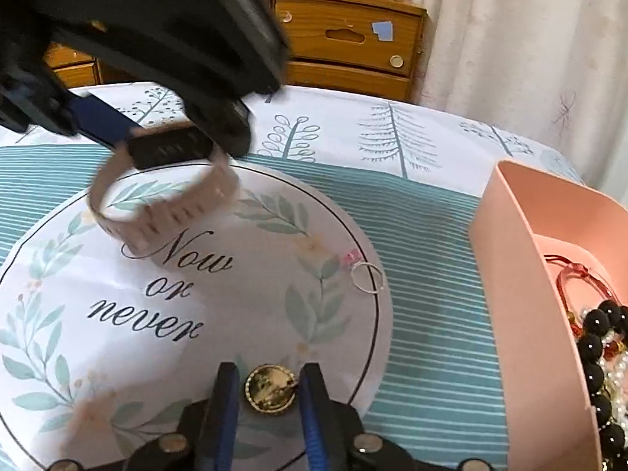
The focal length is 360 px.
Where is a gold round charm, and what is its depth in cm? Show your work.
Position in the image: (271, 385)
Edges: (270, 364), (270, 414)
Size in the image = 414 - 364 = 50 px
Actual size: about 1.8 cm
Distance from the camera = focal length * actual size / size in the image = 360 * 1.8 / 50 = 13.0 cm
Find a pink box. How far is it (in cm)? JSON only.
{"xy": [531, 345], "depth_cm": 11.1}
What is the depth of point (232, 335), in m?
0.14
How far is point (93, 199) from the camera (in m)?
0.15
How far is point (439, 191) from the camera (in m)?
0.21
